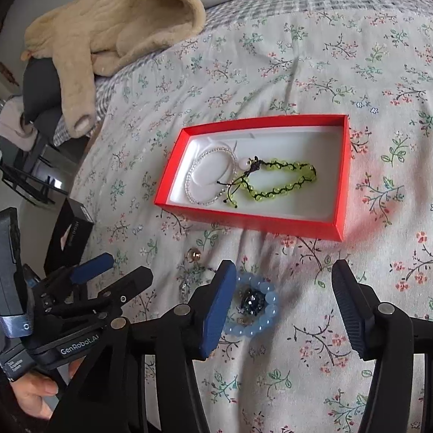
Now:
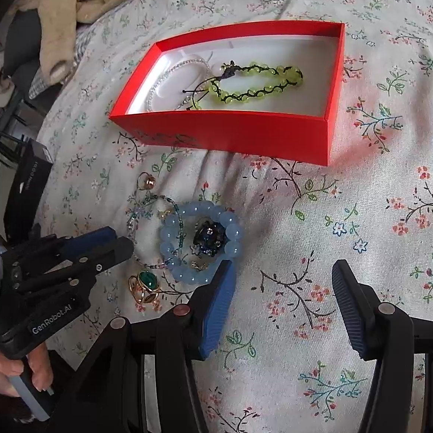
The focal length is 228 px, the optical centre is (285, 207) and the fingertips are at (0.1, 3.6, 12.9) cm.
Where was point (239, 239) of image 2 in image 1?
[276, 303]
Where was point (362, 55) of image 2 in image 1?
[367, 126]
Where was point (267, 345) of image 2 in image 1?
[300, 379]
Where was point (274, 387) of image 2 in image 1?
[305, 410]
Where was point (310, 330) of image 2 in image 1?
[332, 367]
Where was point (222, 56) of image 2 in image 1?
[246, 147]
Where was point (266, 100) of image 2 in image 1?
[288, 196]
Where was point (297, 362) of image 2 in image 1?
[323, 390]
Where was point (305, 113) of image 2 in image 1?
[320, 217]
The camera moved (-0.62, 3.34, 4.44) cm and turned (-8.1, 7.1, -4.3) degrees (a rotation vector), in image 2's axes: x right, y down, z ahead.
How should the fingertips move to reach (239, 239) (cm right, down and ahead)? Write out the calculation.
In image 1: (276, 303)
Lens distortion: too large to triangulate
Depth ~ 15.0 cm
Right of the camera = (x - centre x) * depth / focal length = (239 - 285) * 15.0 / 228 = -3.0 cm
Down from the camera = (y - centre y) * depth / focal length = (239 - 207) * 15.0 / 228 = 2.1 cm
From the fingertips = (right, down, depth) - fingertips = (-3.0, 2.1, 15.0) - (0.1, 3.6, 12.9) = (-3.1, -1.5, 2.1) cm
Between the fingers? no
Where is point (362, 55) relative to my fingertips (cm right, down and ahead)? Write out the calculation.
In image 1: (367, 126)
Lens distortion: too large to triangulate
Depth ~ 17.5 cm
Right of the camera ~ 7.4 cm
Down from the camera ~ -14.7 cm
From the fingertips = (right, down, depth) - fingertips = (7.4, -14.7, 17.5) - (0.1, 3.6, 12.9) = (7.3, -18.3, 4.6) cm
Between the fingers? no
